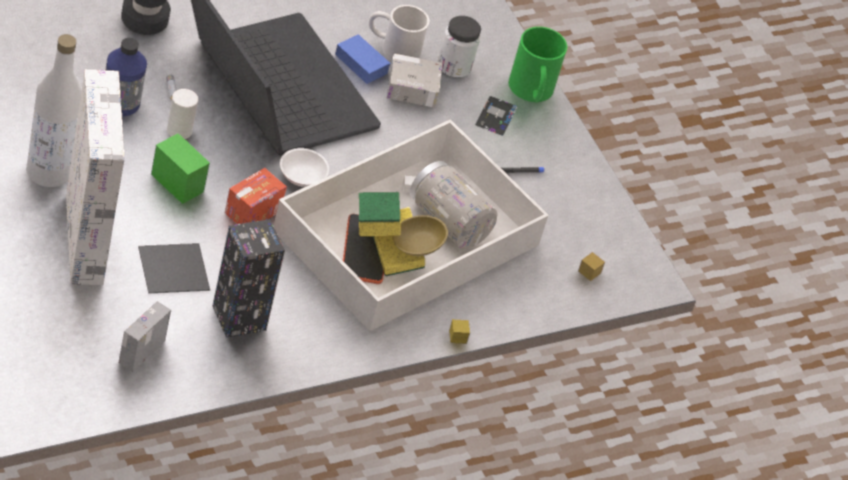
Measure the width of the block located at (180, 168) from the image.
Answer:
It's about 0.11 m across.
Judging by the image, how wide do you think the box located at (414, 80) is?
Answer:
0.09 m
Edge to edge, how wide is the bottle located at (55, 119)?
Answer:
Around 0.07 m across.
